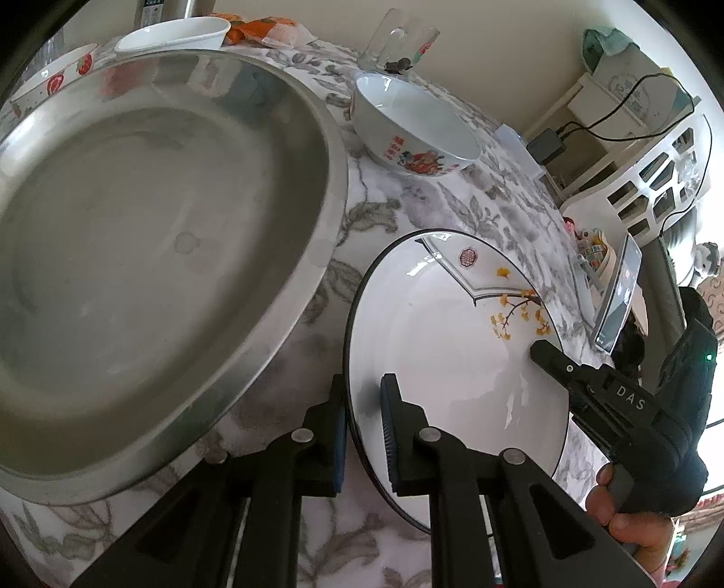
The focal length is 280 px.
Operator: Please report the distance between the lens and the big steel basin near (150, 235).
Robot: About 3.5 inches.
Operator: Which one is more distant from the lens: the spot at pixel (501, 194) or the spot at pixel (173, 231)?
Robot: The spot at pixel (501, 194).
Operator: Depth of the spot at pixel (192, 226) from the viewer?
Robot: About 3.9 inches.
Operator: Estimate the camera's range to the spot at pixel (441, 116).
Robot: About 8.0 inches.
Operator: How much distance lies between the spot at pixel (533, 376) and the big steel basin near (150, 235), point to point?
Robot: About 9.7 inches.
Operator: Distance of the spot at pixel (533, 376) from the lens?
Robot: About 6.8 inches.
